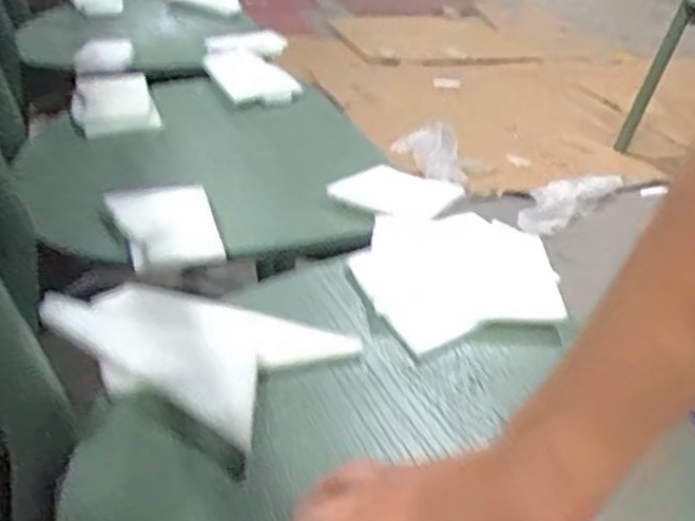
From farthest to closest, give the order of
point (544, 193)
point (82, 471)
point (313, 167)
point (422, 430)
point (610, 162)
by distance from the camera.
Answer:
point (610, 162) > point (544, 193) > point (313, 167) > point (422, 430) > point (82, 471)

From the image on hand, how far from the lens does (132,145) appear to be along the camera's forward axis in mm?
820

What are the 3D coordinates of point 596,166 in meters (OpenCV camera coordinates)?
(0.782, -0.296, 2.114)

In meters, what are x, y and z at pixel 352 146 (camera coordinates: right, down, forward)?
(0.008, -0.179, 1.050)

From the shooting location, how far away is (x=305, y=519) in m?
0.335

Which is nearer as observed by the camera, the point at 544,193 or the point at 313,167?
the point at 313,167

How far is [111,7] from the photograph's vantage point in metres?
1.486

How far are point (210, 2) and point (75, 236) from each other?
920mm

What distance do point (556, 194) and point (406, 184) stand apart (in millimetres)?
1157

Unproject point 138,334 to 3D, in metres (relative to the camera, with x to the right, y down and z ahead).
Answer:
(-0.153, 0.054, 0.492)

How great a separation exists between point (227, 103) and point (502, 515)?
0.742 meters

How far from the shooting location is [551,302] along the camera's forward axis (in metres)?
0.553

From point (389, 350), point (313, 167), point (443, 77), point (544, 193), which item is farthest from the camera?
point (443, 77)

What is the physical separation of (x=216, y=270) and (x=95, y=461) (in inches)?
7.65

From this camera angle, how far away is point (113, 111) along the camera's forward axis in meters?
0.855

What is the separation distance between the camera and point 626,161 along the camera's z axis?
2.143 meters

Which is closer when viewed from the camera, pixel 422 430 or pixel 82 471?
pixel 82 471

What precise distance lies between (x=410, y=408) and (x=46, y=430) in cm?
24.5

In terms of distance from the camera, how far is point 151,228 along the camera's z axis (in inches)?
27.44

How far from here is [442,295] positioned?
0.560m

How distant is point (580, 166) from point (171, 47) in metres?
1.410

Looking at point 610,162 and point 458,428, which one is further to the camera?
point 610,162

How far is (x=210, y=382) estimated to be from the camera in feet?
1.567
